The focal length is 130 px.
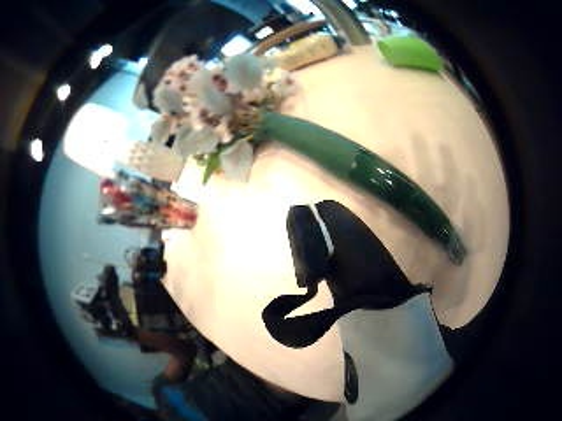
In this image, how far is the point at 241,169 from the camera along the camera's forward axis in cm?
20.7
